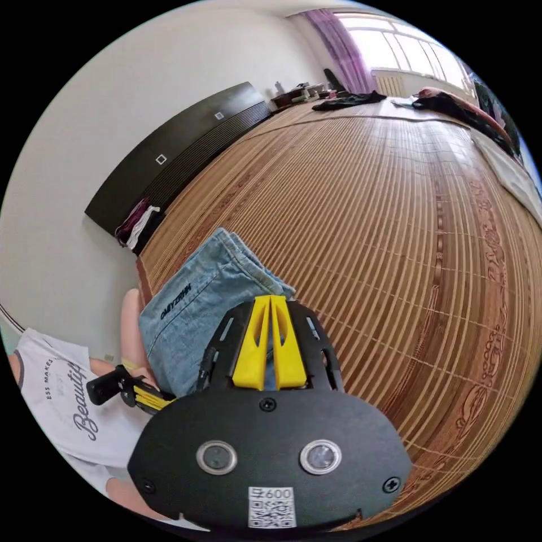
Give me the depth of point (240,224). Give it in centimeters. Maybe 61.3 centimeters.
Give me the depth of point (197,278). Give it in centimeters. Maybe 46.9 centimeters.
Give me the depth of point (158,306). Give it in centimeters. Maybe 50.6 centimeters.
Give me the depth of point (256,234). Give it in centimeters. Maybe 53.7 centimeters.
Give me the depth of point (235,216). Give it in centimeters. Maybe 65.9 centimeters.
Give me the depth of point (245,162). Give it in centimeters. Maybe 99.1 centimeters.
